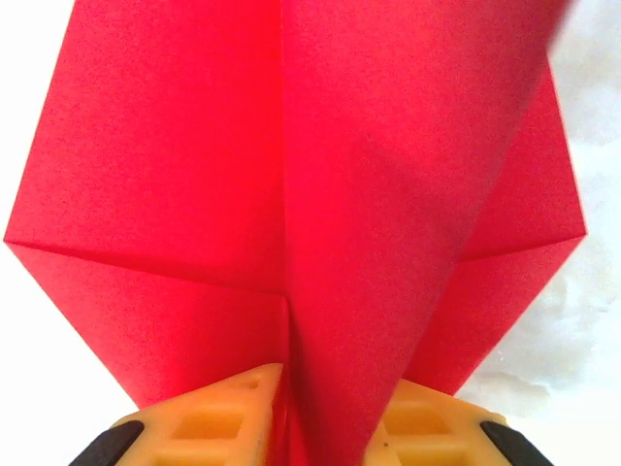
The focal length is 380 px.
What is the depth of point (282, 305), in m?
0.080
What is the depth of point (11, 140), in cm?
9.0
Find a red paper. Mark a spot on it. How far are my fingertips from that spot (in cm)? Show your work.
Where the fingertips would meet: at (313, 381), depth: about 9.3 cm
Red paper: at (201, 123), depth: about 7.4 cm
Ahead = object depth - fingertip depth = 7.4 - 9.3 = -1.9 cm
Right of the fingertips: about -2.2 cm
Down from the fingertips: about -5.7 cm
Distance = sqrt(ahead^2 + right^2 + down^2) = sqrt((-1.9)^2 + (-2.2)^2 + (-5.7)^2) = 6.4 cm
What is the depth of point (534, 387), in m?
0.089
